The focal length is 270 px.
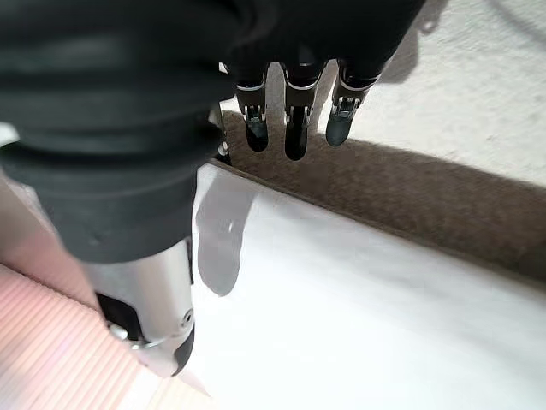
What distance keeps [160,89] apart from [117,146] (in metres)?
0.020

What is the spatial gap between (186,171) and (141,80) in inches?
1.17

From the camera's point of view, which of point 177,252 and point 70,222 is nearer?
point 70,222

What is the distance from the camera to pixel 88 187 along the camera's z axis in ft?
0.245

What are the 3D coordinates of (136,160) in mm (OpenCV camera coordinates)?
(-39, -13, 76)

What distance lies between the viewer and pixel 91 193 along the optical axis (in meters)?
0.076

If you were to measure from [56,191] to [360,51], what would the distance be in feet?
0.407

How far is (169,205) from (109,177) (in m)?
0.025

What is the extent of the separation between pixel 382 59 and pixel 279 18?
0.194 ft

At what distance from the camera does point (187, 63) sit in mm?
71

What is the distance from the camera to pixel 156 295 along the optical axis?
0.148m

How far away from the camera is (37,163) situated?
0.071 metres

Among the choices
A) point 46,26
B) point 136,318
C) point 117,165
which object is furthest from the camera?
point 136,318

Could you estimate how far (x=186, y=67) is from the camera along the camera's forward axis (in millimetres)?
72

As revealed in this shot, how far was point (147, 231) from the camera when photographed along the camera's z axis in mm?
105

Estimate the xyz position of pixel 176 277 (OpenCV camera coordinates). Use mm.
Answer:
(-60, 45, 162)

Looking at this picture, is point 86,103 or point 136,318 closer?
point 86,103

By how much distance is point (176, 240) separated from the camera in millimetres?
150

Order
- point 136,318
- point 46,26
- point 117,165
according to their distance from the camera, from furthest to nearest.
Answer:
1. point 136,318
2. point 117,165
3. point 46,26

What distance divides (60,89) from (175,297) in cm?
13.2

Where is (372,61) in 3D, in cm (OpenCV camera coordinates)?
(4.5, -6.5, 13.0)

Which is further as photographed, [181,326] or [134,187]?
[181,326]

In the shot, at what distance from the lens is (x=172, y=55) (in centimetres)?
6.7
